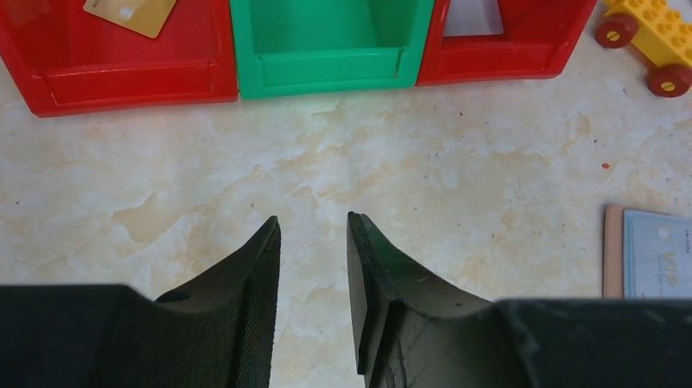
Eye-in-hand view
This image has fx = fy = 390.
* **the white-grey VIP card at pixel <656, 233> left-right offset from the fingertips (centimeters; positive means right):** 26.5
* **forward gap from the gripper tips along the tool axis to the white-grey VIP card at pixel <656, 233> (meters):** 0.077
